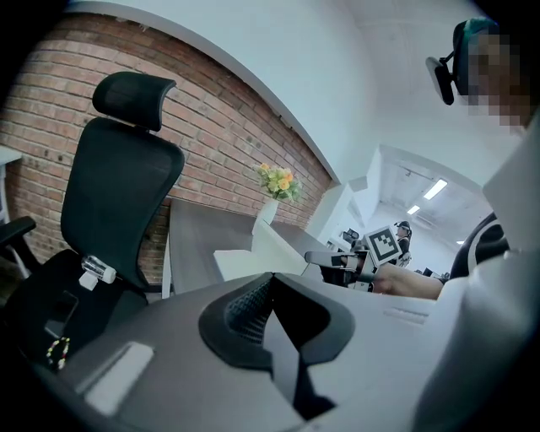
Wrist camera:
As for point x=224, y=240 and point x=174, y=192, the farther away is point x=174, y=192.
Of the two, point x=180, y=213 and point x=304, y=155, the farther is point x=304, y=155.
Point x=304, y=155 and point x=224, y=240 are 87.7 cm apart.
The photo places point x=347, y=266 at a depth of 22.1 cm.
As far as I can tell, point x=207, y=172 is 59.8 cm from the camera.
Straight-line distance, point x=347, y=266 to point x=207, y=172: 68.4 cm.
